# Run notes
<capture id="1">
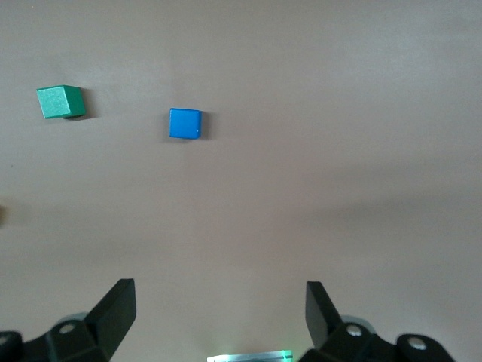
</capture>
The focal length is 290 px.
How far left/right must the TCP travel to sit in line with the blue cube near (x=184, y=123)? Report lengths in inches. left 3.4 in
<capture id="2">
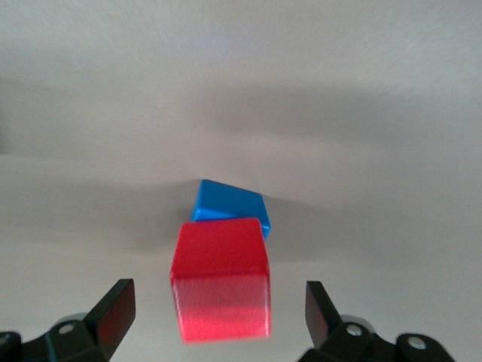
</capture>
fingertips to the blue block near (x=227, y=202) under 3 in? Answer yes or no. yes
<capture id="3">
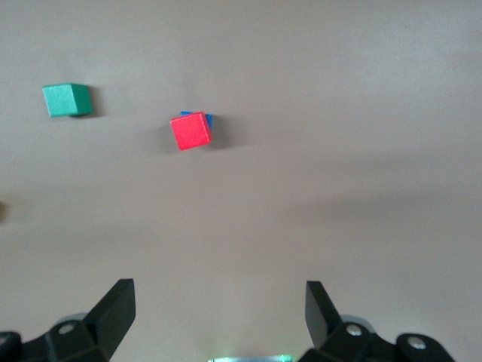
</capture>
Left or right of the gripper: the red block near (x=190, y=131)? left
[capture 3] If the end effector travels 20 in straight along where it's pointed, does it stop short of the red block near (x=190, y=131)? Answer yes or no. no
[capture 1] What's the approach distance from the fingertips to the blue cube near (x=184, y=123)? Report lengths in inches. roughly 13.9 in
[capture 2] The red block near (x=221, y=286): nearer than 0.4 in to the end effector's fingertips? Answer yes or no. no
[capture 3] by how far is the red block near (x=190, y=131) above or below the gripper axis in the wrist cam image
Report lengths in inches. up 4.1 in
